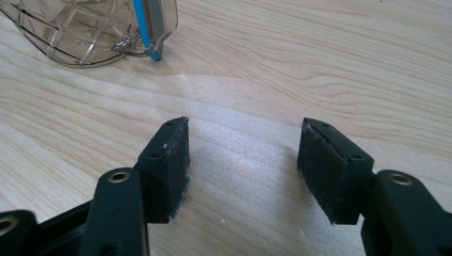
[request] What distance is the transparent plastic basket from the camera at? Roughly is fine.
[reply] Around 12 cm.
